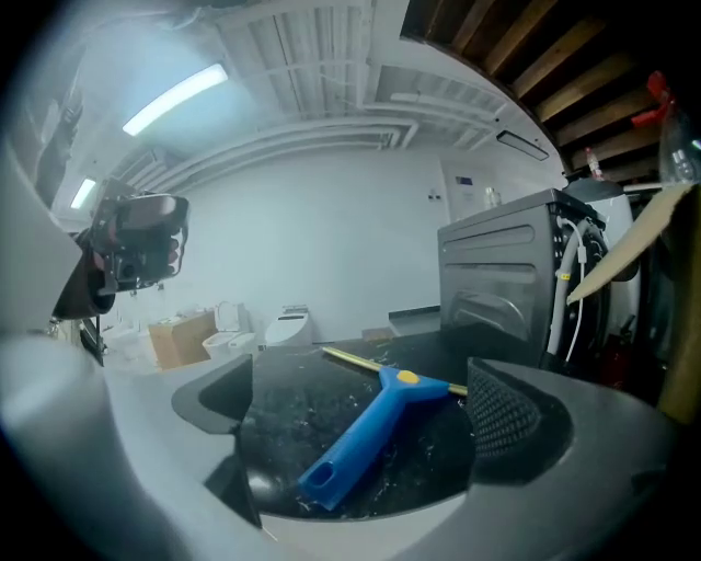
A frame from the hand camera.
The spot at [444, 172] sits 1.887m from the camera.
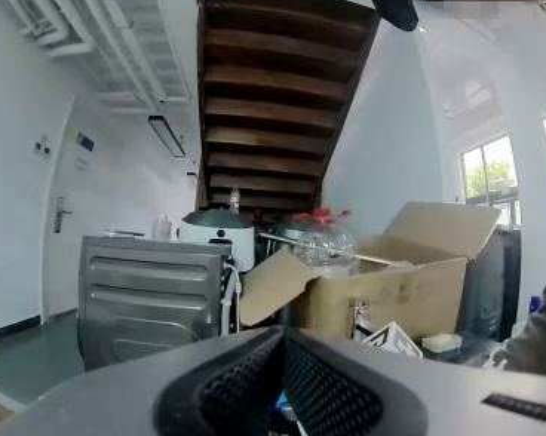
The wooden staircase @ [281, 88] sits 1.643m from the camera.
